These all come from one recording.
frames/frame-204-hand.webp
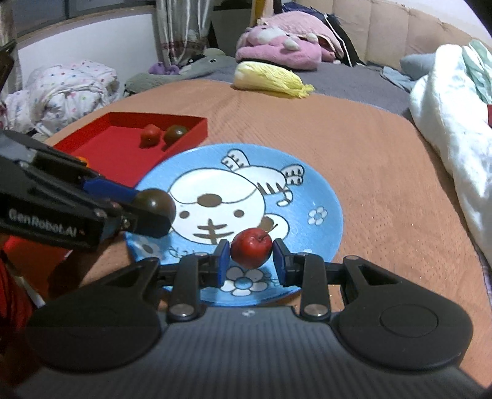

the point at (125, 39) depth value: 112.8 cm.
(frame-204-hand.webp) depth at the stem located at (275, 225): 22.1 cm.
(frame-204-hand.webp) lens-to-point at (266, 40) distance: 81.8 cm.
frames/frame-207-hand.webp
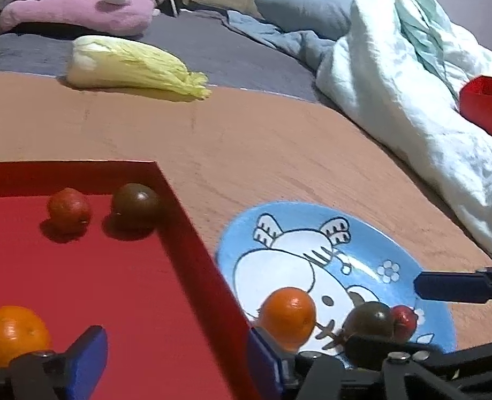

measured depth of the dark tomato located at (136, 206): 29.3 cm.
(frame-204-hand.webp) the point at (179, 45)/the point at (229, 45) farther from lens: The point at (229, 45).
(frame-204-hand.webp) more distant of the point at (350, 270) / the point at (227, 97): The point at (227, 97).
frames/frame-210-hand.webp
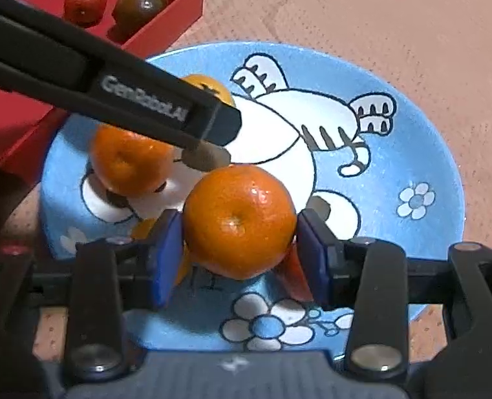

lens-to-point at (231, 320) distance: 20.0 cm.
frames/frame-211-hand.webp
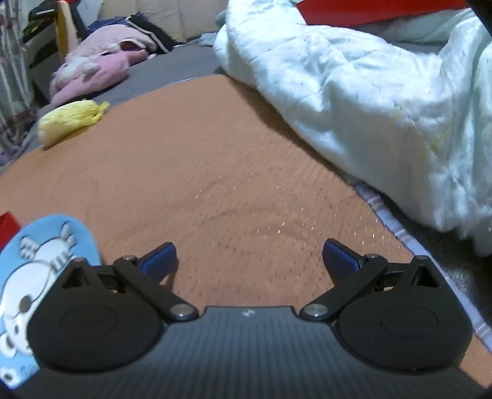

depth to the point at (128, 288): 6.9 cm.
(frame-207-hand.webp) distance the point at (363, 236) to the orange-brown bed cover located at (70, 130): 32.9 cm.
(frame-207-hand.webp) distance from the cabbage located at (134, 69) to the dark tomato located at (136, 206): 32.5 cm.
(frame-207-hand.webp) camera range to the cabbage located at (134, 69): 54.2 cm.
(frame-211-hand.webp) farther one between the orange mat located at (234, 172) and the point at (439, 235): The orange mat located at (234, 172).
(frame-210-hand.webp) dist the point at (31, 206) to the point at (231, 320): 11.1 cm.
